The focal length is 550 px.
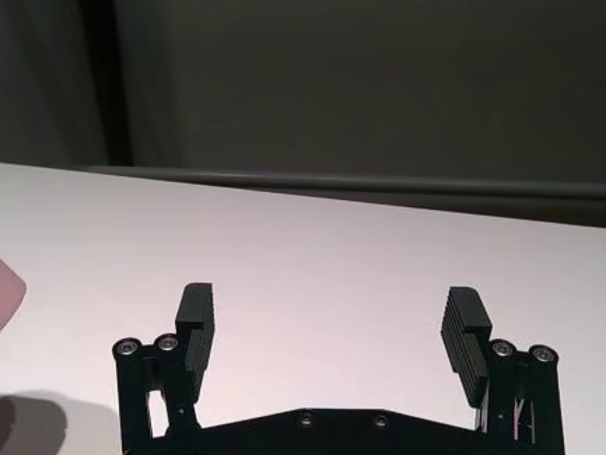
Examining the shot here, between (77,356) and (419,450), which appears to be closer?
(419,450)

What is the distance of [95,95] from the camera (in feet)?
3.187

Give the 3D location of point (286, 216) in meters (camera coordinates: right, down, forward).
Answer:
(-0.014, -0.009, 0.446)

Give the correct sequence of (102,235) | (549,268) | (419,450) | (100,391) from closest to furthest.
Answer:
(419,450) → (100,391) → (549,268) → (102,235)

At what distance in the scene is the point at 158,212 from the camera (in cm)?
45.1

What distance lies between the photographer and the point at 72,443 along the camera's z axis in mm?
256

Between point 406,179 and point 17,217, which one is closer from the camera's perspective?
point 17,217

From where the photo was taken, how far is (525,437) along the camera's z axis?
132mm

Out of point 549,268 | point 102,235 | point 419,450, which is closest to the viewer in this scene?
point 419,450

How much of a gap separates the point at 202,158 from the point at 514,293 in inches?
28.45

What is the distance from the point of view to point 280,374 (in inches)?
11.68

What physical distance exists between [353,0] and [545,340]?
65.2 centimetres

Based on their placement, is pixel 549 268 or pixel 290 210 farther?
pixel 290 210

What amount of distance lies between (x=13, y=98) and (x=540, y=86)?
777mm

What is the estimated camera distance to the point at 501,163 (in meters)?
0.943

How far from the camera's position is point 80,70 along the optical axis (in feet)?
2.988

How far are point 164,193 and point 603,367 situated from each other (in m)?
0.354

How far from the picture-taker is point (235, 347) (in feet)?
1.030

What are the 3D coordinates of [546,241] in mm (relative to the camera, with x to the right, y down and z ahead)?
(181, 10, 412)

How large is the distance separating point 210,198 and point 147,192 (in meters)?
0.057

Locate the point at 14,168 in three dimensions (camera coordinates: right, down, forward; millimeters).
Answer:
(-278, -57, 525)

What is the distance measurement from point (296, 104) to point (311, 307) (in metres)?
0.625

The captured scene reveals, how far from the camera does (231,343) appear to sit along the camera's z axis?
0.316 meters
